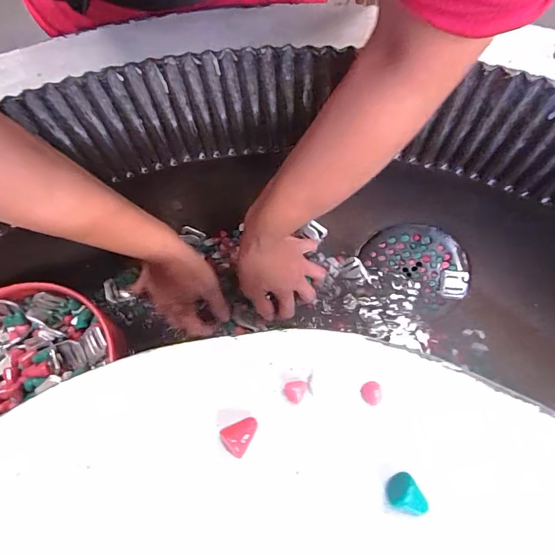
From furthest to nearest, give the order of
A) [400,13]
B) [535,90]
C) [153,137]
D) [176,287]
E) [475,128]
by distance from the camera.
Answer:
[176,287] > [153,137] > [475,128] > [535,90] > [400,13]

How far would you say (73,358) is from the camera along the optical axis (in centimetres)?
37.9

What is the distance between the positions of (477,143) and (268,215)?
0.608 feet

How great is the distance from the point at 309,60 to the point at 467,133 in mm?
143

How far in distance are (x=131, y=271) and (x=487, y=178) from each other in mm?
388

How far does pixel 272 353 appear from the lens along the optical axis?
0.186m

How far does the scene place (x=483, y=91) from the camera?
0.937ft

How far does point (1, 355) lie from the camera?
378mm

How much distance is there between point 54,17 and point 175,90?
0.556 feet

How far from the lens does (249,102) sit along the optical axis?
330 mm

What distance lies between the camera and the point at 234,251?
48.2cm

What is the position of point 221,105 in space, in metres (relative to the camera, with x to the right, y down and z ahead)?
(-0.048, -0.146, 0.332)

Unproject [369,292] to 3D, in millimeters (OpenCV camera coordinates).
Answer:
(115, 19, 488)

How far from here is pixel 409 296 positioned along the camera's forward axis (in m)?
0.482

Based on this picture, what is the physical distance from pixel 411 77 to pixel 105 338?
326mm

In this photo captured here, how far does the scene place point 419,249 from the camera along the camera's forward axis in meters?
0.467

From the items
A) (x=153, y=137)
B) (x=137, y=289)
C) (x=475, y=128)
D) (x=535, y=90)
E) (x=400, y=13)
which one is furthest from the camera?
(x=137, y=289)

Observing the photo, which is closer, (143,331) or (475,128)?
(475,128)

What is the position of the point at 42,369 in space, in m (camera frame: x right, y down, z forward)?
(-0.216, 0.084, 0.358)

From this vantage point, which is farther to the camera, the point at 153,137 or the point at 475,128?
the point at 153,137

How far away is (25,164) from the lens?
249mm

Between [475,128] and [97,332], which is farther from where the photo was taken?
[97,332]

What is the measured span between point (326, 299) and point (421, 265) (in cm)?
12.1
